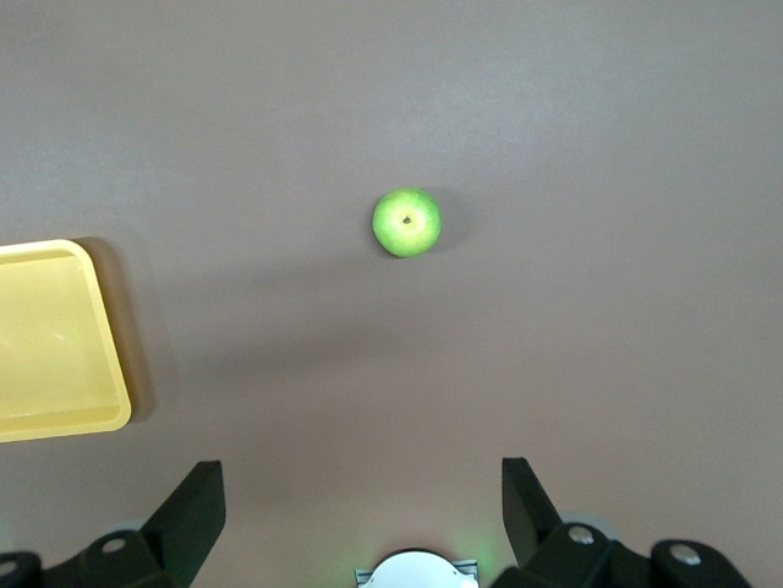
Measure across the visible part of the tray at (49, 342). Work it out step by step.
Real size ≈ 26.5 cm
Edge pixels: (47, 242), (67, 435)
Apparent size = sqrt((67 - 47)^2 + (435 - 242)^2) = 194 px
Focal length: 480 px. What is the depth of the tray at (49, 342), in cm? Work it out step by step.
Distance from the camera = focal length * real size / apparent size = 480 * 26.5 / 194 = 65.6 cm
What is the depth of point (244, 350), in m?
0.641
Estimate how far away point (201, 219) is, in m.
0.599
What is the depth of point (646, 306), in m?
0.610
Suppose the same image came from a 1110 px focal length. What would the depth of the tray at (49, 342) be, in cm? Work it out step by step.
Distance from the camera = focal length * real size / apparent size = 1110 * 26.5 / 194 = 151.6 cm
